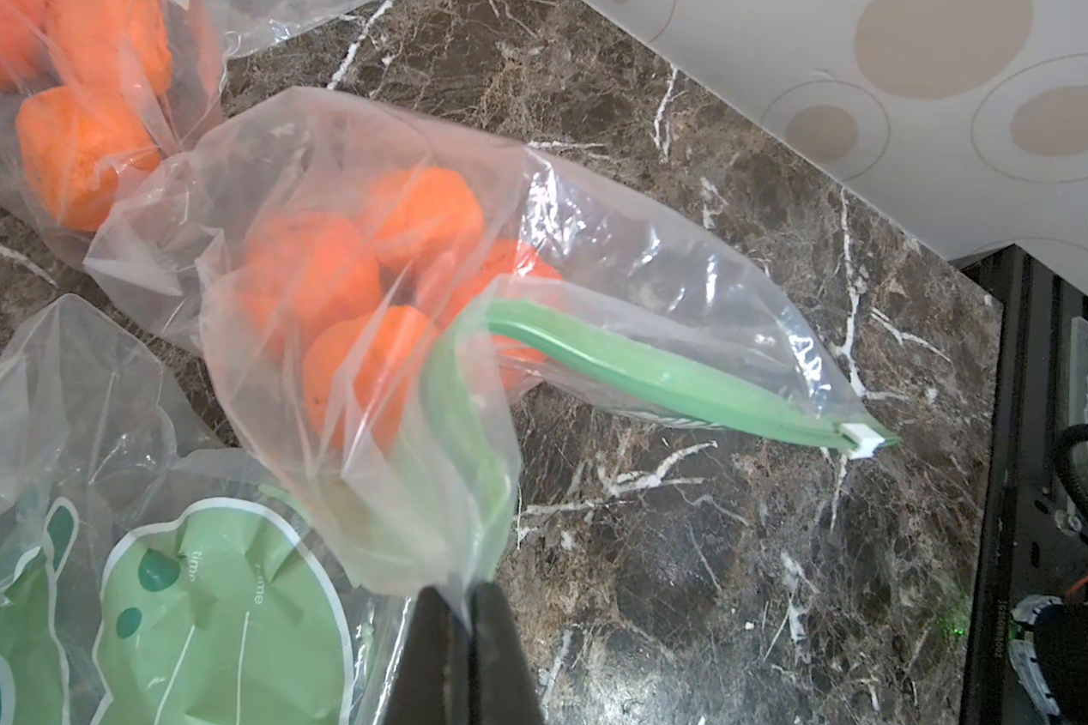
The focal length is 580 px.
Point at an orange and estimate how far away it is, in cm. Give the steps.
Position in the image: (80, 128)
Endpoints: (33, 191), (124, 100)
Size in the image = sqrt((124 - 33)**2 + (191 - 100)**2) = 129 px
Physical size ~ 5.9 cm
Distance = focal length * physical size / size in the image = 580 * 5.9 / 129 = 26.5 cm
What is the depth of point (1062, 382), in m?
0.45
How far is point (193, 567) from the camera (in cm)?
21.1
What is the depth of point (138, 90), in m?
0.29
